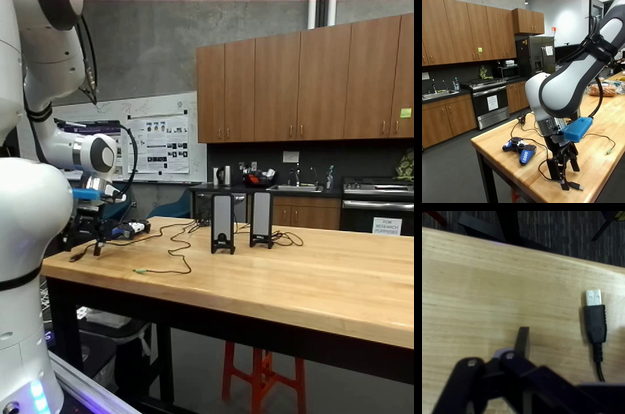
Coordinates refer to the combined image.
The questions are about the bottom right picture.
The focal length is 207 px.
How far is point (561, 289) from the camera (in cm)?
16.7
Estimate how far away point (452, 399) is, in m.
0.082
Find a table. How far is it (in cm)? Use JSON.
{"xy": [461, 304], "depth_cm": 16.1}
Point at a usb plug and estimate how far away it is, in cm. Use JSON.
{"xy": [595, 322], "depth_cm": 16.0}
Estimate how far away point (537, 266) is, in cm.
16.7
